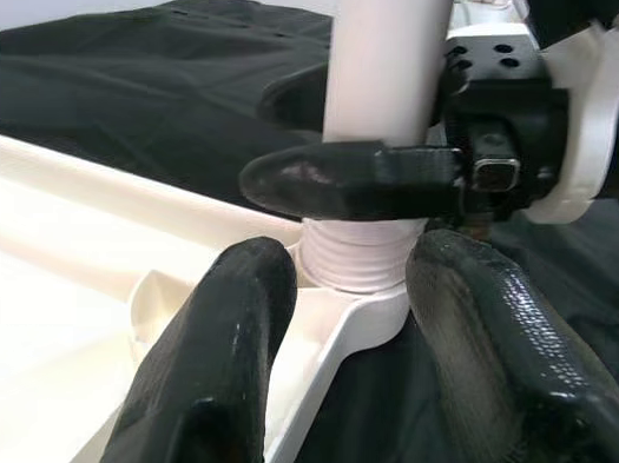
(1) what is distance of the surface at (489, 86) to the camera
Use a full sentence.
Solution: The camera is separated from the surface at (489, 86) by 14.1 cm.
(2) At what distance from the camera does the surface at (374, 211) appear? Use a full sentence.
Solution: The camera depth at the surface at (374, 211) is 14.5 cm.
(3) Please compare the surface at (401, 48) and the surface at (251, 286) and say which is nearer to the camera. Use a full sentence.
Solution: Of the surface at (401, 48) and the surface at (251, 286), the one in front from the camera's view is the surface at (251, 286).
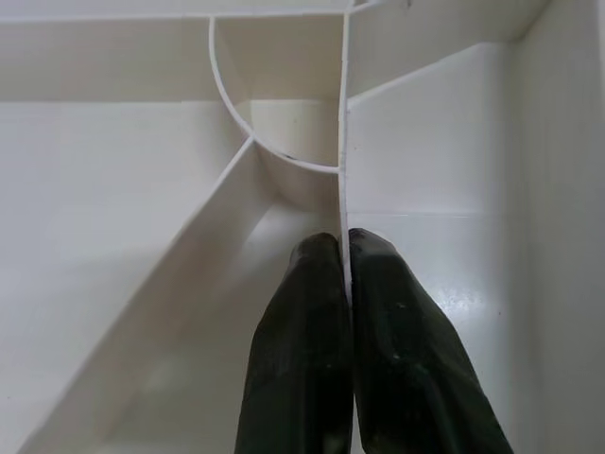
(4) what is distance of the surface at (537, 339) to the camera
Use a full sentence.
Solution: The camera is separated from the surface at (537, 339) by 9.6 cm.
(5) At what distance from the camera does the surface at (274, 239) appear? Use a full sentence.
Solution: The camera depth at the surface at (274, 239) is 11.5 cm.
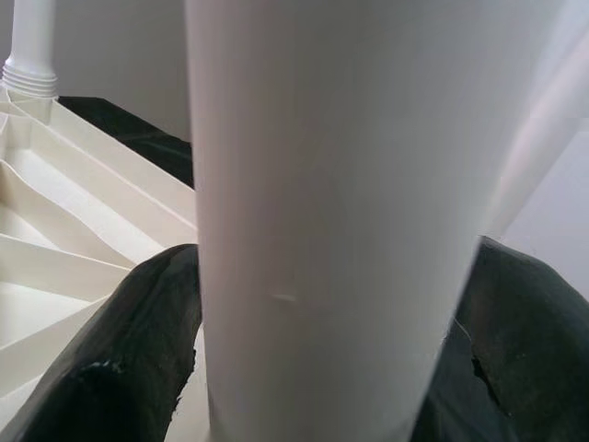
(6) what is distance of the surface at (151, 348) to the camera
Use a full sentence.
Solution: The camera is separated from the surface at (151, 348) by 6.3 cm.
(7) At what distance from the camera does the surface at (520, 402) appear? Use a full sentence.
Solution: The camera depth at the surface at (520, 402) is 6.7 cm.
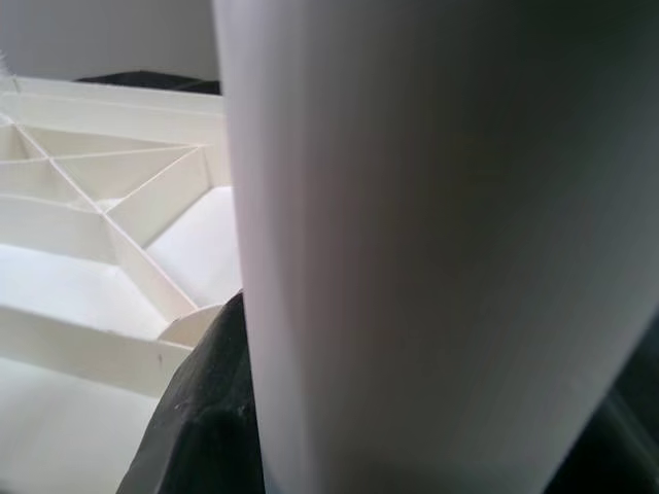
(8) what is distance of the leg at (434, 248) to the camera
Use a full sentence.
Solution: The camera is separated from the leg at (434, 248) by 4.6 cm.
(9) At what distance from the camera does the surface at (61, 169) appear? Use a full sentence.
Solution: The camera depth at the surface at (61, 169) is 24.4 cm.
